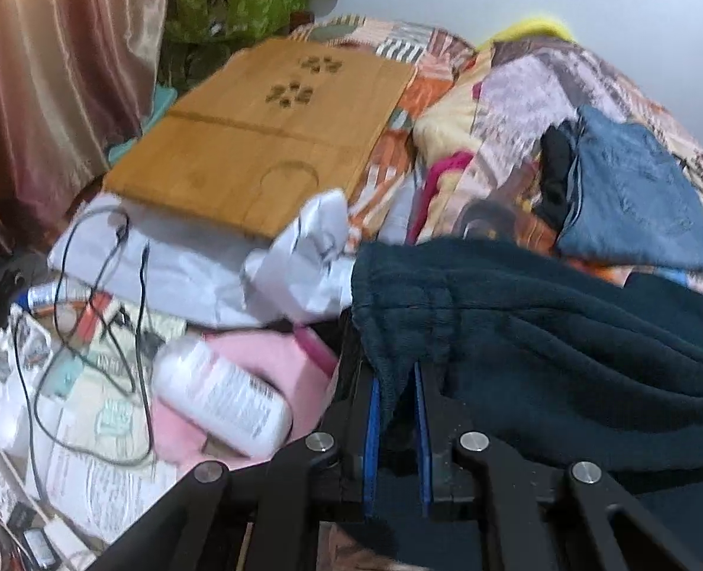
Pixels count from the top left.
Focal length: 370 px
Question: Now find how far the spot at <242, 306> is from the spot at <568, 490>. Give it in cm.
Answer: 38.6

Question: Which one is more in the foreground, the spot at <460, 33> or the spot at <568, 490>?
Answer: spot at <568, 490>

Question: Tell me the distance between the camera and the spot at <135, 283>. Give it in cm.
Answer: 41.4

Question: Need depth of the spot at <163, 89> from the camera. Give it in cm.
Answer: 121.2

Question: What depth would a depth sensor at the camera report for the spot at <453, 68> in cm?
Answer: 74.2

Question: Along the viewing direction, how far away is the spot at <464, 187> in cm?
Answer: 32.3

